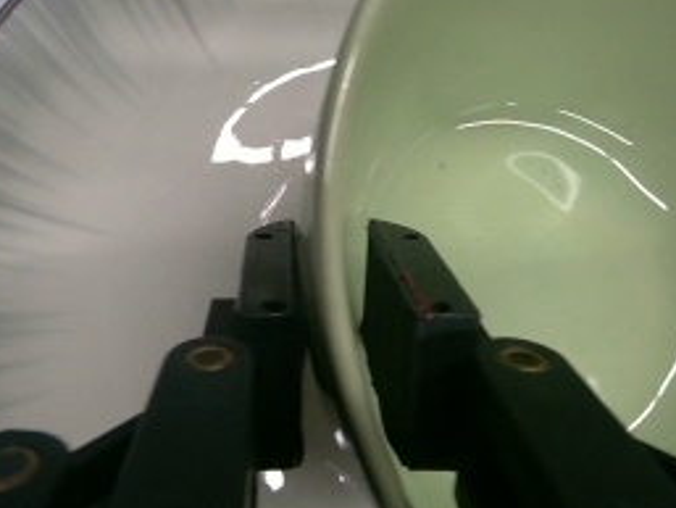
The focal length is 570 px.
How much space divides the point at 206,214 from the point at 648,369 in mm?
101

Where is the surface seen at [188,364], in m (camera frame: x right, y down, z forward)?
(-0.018, 0.013, 0.065)

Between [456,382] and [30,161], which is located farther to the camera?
[30,161]

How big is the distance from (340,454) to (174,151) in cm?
7.6

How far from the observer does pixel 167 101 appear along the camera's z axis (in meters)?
0.120

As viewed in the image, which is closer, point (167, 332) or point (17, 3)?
point (17, 3)

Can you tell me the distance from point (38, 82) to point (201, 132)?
34 millimetres

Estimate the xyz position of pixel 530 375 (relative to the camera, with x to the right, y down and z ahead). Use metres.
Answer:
(0.021, 0.014, 0.067)

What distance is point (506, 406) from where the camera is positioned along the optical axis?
2.43 inches

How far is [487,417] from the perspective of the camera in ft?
0.216

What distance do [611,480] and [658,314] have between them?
3.77 inches

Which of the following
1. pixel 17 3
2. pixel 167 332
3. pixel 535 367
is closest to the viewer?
pixel 535 367

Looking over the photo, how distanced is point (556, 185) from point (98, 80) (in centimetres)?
10.1

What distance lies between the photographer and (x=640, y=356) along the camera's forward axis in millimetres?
131

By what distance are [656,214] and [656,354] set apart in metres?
0.031

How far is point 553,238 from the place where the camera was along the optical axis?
132 millimetres

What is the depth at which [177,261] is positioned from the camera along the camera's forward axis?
119 mm

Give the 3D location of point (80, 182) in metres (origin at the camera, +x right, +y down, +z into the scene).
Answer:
(-0.052, -0.014, 0.111)

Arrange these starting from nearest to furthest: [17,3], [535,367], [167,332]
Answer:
[535,367] → [17,3] → [167,332]

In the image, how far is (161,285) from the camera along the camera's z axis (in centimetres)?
11.8

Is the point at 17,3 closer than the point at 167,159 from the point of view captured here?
Yes

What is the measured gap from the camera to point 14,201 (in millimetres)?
102

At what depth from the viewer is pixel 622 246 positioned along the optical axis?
136 millimetres
